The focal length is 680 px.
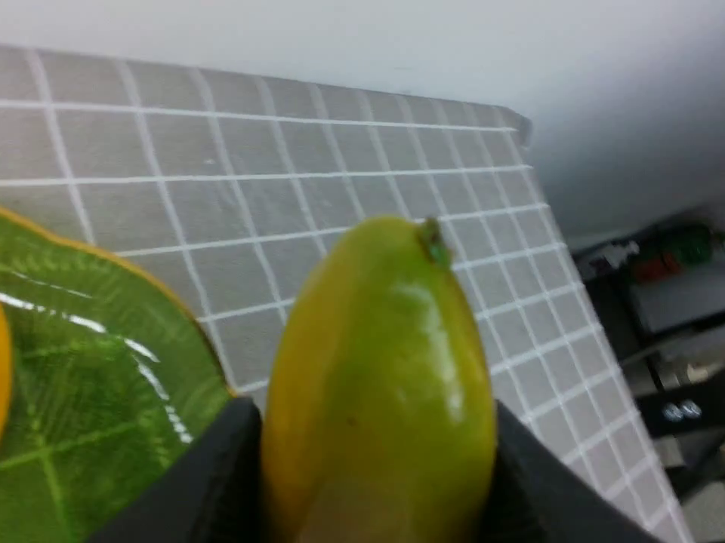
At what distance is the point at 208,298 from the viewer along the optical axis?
0.389 meters

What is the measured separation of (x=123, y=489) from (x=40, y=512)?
0.035 meters

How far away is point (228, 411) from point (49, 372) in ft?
0.672

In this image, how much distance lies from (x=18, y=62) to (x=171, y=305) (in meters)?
0.172

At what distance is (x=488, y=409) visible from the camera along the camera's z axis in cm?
9.4

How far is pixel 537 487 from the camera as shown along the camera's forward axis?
0.278 ft

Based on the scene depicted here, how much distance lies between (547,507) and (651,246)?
7.358 ft

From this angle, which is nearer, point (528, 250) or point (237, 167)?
point (237, 167)

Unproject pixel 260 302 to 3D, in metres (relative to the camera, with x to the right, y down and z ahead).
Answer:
(-0.062, 0.019, 0.414)

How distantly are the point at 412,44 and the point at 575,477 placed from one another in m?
0.502

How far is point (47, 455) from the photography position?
0.268 meters

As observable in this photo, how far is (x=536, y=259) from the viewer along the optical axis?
0.680m

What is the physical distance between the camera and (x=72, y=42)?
39.7 cm

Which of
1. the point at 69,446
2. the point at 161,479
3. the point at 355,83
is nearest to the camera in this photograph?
the point at 161,479

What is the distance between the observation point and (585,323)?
0.697 metres

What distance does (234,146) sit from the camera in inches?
18.03

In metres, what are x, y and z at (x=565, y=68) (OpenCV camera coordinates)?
(0.198, -0.199, 0.675)

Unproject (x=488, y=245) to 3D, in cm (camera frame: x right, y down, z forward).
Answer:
(11.5, -2.4, 62.7)

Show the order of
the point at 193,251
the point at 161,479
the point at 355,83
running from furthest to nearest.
the point at 355,83
the point at 193,251
the point at 161,479

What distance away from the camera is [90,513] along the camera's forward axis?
10.73 inches

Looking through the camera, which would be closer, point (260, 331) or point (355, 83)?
point (260, 331)

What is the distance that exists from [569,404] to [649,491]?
127mm
